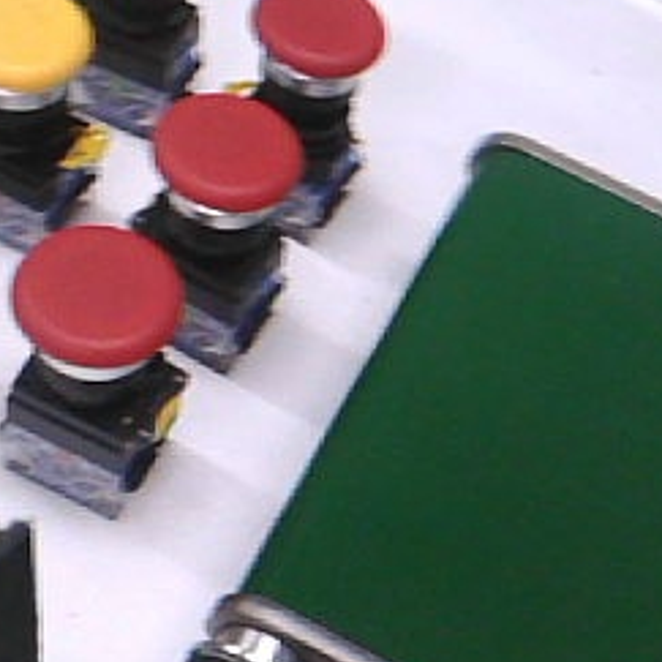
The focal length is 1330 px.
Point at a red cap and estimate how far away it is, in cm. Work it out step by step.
Position in the image: (99, 295)
Endpoints: (12, 296), (183, 296)
Apparent size = 183 − 12 = 171 px
Real size ≈ 3.7 cm
Distance = focal length × real size / apparent size = 1330 × 3.7 / 171 = 28.8 cm
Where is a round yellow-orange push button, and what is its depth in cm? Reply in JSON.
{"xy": [20, 36], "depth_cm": 34.1}
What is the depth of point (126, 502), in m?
0.35
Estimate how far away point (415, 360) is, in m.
0.31
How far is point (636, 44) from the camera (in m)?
0.51
